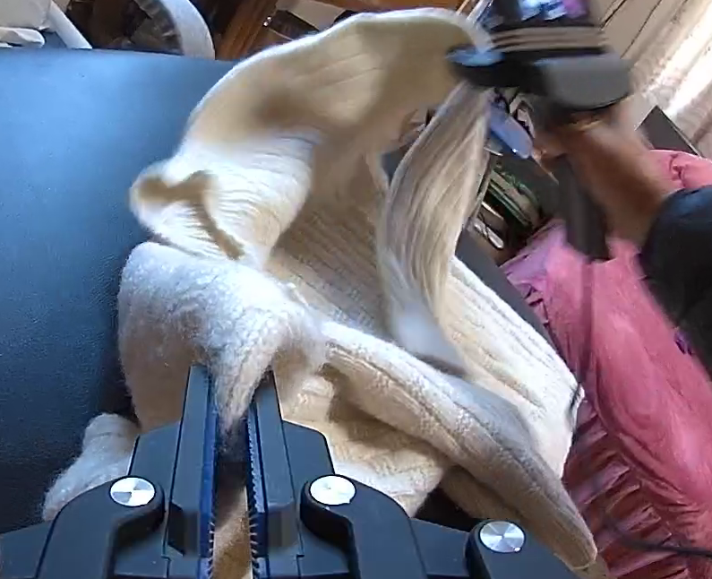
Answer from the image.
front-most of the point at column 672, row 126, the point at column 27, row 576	the point at column 27, row 576
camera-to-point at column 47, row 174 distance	11.9 inches
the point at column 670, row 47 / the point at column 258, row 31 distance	91.5 inches
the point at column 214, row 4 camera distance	52.4 inches
